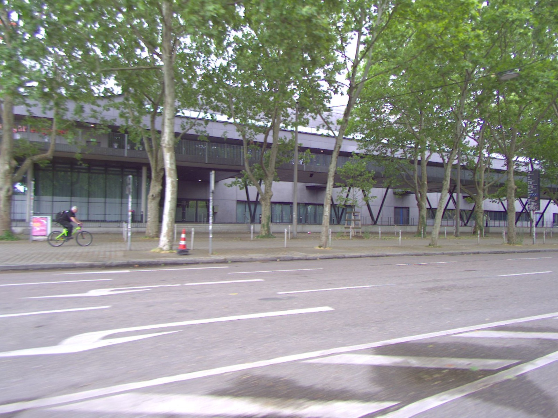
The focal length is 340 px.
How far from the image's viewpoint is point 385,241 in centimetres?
2059

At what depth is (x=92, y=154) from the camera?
82.5 ft

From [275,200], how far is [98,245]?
30.3 meters

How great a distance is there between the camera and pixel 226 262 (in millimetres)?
11388

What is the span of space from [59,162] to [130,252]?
19.3 m

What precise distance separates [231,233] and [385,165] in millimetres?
14847

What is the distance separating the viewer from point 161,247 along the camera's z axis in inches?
516

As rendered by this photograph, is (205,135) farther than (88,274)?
Yes

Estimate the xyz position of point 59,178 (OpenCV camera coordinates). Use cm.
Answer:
(-1756, -235, 2671)

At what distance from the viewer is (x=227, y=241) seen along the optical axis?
17839 mm

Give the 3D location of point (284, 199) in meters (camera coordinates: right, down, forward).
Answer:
(0.62, -1.17, 44.11)

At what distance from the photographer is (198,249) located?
14.0m

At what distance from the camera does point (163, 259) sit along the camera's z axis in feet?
38.5

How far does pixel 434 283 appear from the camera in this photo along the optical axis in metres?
7.93

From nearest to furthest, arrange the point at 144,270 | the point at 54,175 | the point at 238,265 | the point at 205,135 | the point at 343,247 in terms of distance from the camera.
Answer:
1. the point at 144,270
2. the point at 238,265
3. the point at 343,247
4. the point at 205,135
5. the point at 54,175

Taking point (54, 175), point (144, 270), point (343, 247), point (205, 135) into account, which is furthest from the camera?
point (54, 175)

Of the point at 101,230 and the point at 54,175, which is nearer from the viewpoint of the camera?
the point at 101,230

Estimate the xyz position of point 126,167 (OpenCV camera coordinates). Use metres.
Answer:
(-13.00, -3.40, 28.67)

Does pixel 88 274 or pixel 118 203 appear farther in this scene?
pixel 118 203

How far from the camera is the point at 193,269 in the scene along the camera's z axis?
9.65m

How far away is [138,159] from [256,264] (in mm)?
20134

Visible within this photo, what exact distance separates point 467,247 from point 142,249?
16399 mm

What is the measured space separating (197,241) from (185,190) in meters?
22.3
